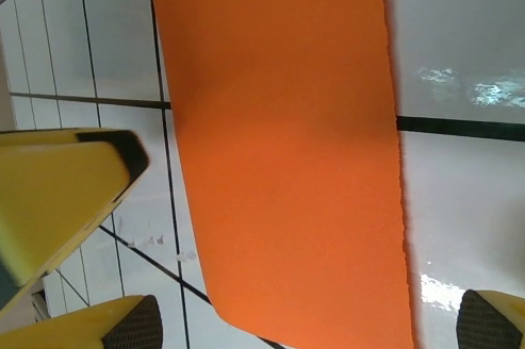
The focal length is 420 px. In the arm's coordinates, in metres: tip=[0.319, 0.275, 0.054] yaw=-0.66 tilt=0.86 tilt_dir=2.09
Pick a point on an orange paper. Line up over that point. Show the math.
Orange paper: pixel (268, 0)
Where the gripper would land: (415, 260)
Gap right in the picture ≈ -0.056 m
Gap up in the picture ≈ 0.080 m
Picture right, in the arm's axes = (cos(yaw), sin(yaw)) = (cos(-0.66), sin(-0.66)) = (0.790, -0.613)
Picture up, in the arm's axes = (-sin(yaw), cos(yaw)) = (0.613, 0.790)
Move = gap right × picture right + gap up × picture up = -0.056 × (0.790, -0.613) + 0.080 × (0.613, 0.790) = (0.005, 0.098) m
Target = tip + move = (0.319, 0.275) + (0.005, 0.098) = (0.324, 0.373) m
Distance to move = √(0.005² + 0.098²) = 0.098 m
Already lined up (within 0.02 m)? 0.098 ≥ 0.02, so no
